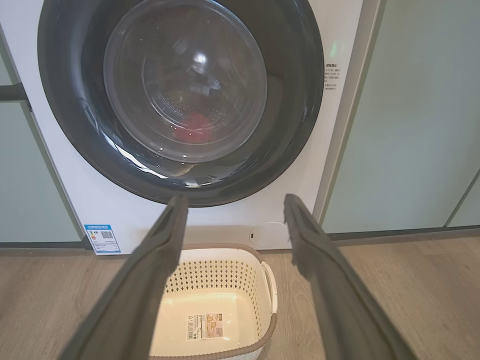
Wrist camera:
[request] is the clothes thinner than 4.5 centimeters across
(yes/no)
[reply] No.
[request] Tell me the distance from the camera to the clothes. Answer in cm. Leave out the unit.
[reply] 51.0
